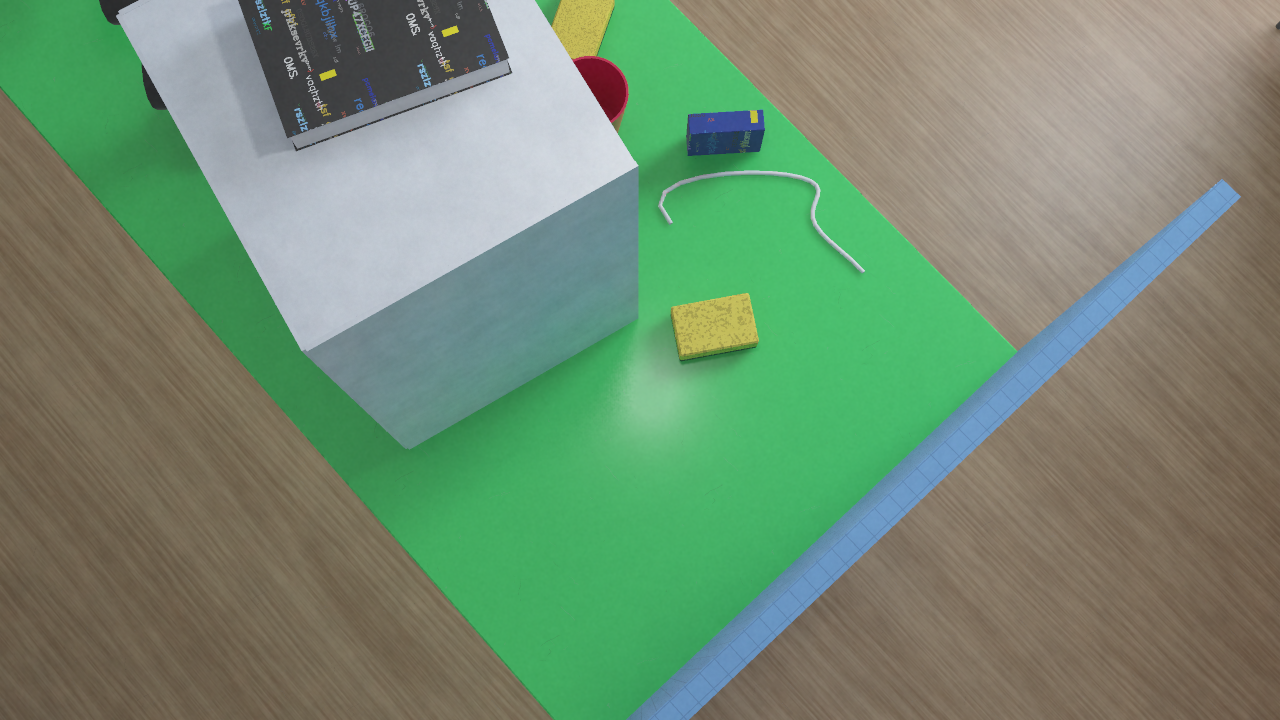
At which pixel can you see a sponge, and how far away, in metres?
[714,327], 1.699 metres

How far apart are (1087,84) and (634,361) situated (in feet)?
4.493

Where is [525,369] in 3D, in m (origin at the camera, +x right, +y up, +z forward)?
(-0.130, -0.011, 1.652)

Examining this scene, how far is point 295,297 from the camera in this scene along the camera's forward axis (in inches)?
46.64

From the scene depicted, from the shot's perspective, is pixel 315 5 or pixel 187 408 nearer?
pixel 315 5

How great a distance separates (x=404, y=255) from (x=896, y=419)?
0.730 m

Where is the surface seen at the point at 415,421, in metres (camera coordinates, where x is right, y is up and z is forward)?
(-0.245, -0.067, 1.590)

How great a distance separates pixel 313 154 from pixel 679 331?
1.961ft

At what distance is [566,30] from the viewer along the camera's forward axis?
5.837ft

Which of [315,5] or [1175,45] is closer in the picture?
[315,5]

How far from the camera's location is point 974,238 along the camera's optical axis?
262.0 centimetres

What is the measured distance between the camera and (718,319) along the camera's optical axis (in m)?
1.701

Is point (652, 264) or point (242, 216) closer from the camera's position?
point (242, 216)

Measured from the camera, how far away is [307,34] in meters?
1.199

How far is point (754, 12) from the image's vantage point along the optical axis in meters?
2.711

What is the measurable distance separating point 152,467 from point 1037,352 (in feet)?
6.033

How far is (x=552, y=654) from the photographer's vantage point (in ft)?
5.413

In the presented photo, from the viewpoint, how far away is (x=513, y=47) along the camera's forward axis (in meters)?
1.230
